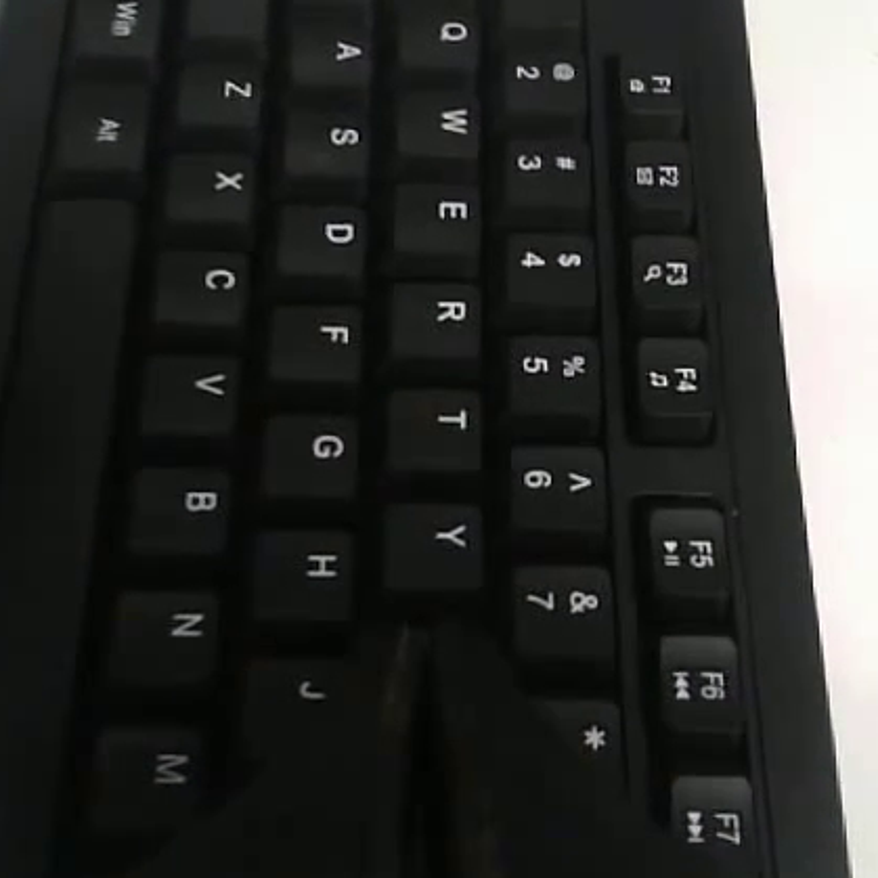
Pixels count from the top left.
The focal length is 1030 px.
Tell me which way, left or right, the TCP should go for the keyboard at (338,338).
left
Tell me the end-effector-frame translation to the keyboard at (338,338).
left: 1.2cm; up: 3.4cm; forward: 6.0cm
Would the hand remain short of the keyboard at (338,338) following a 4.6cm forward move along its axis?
yes
